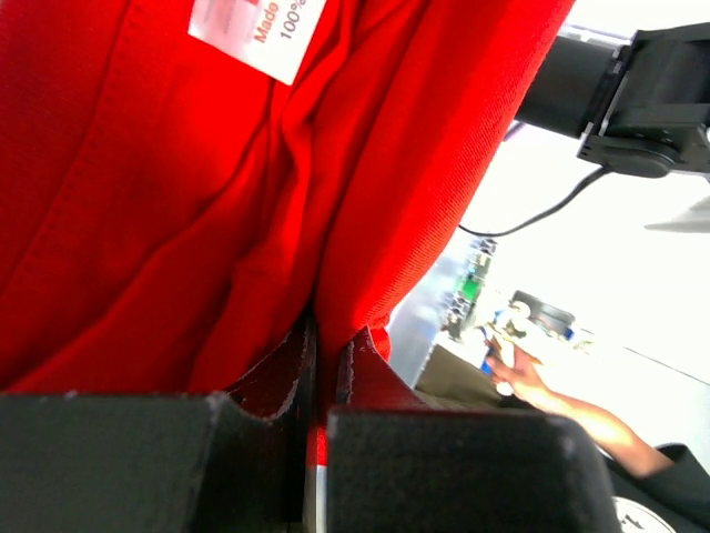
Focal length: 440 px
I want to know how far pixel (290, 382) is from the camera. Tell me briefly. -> From the lens, pixel (290, 382) is about 8.6 cm away.
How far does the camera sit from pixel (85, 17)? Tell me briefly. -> The distance between the lens and pixel (85, 17) is 6.7 cm.
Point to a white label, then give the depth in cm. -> (255, 28), 8.8 cm
